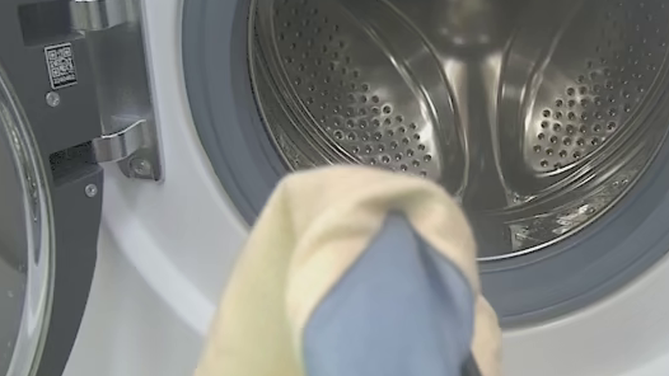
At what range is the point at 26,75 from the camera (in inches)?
12.02

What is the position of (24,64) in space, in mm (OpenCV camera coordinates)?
(-138, -56, 303)

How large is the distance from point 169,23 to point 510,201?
244mm

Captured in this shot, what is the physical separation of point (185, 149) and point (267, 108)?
56mm

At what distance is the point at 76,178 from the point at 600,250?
30.8 cm

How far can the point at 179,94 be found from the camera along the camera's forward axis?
377mm

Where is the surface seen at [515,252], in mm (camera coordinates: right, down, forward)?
(125, 45, 418)

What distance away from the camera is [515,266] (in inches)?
16.23

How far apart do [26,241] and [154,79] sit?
113 millimetres

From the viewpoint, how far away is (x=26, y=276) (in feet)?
1.058

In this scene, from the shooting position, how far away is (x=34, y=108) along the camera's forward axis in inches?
12.34

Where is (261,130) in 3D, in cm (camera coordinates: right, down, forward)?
(-4.4, -3.6, 40.6)

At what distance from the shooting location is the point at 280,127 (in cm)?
42.0

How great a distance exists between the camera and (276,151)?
0.417m

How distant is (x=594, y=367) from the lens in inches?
16.15

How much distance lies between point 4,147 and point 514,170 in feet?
0.990

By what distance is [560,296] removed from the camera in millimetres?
391

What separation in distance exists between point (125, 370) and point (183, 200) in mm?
143
